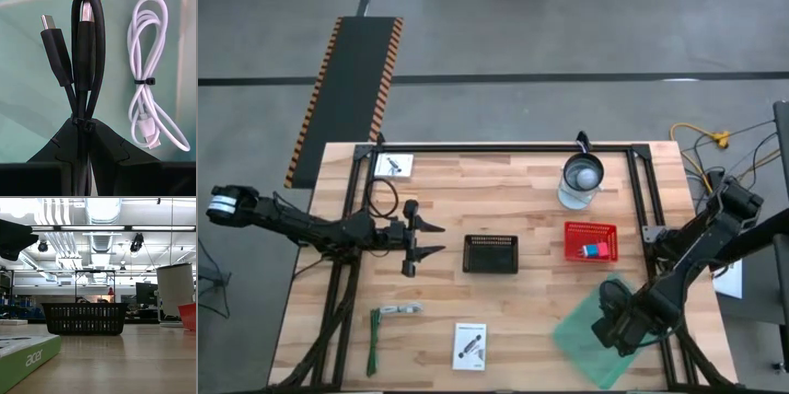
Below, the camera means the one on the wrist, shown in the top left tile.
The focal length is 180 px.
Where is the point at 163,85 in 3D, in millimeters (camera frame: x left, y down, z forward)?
(-62, -12, 182)

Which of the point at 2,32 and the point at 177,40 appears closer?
the point at 2,32

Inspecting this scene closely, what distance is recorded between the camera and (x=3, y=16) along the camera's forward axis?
14.2cm

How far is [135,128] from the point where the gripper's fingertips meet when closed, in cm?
8.5

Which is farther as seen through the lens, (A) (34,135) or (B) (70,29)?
(A) (34,135)

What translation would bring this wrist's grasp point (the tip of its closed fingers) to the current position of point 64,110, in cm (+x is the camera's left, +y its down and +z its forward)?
(2.7, -0.4, 7.1)

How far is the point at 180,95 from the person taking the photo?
0.618 ft

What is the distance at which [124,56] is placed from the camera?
0.168m

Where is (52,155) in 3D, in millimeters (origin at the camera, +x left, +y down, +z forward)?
(16, 20, 60)

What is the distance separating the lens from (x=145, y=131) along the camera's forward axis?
17.1 cm

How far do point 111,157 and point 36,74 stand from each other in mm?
126

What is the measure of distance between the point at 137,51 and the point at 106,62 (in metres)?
0.029

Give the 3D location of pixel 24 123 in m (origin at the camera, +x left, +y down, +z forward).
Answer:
(0.079, 0.028, 0.182)

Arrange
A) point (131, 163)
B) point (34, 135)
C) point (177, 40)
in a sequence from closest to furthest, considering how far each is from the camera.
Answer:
point (131, 163), point (177, 40), point (34, 135)

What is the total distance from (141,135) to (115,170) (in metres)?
0.122

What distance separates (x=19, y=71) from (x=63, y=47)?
9.0 centimetres

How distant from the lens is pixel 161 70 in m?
0.176

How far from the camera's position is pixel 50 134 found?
7.47 inches

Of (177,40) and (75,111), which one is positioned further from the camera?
(177,40)

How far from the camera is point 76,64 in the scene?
0.091 m

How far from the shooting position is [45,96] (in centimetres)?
17.3

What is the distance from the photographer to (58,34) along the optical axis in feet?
0.294

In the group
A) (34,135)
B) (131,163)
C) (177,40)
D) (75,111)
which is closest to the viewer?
(131,163)

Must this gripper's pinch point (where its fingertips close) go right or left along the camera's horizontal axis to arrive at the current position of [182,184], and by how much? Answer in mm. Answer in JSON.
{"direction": "right", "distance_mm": 24}

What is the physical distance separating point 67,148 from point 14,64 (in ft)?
0.409

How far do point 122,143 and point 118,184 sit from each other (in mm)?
18

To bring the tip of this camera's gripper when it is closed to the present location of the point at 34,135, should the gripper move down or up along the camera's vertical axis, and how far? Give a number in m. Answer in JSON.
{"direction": "down", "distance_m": 0.025}
